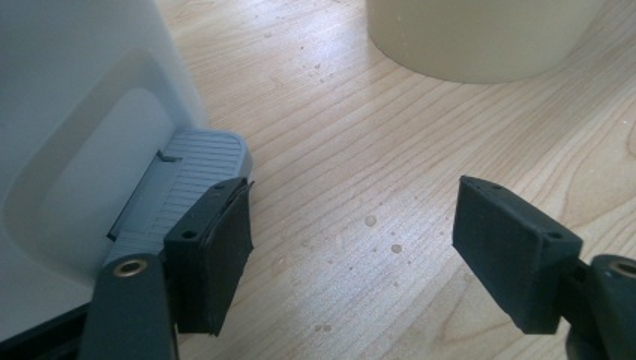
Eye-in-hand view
Measured from the camera, is the surface at (176, 114) farther than the surface at (9, 150)?
Answer:
Yes
I want to know how far the surface at (23, 300) is from the camera. Answer in cm.
Answer:
About 9.1 centimetres from the camera.
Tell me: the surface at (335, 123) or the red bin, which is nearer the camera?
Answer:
I can't tell, because I don't see any red bin.
At which pixel can you see a white bin, and how far away, in cm?
Answer:
(83, 128), 9.9 centimetres
what depth is the grey ribbed foot pedal at
Answer in cm.
Answer:
About 12.7 centimetres.
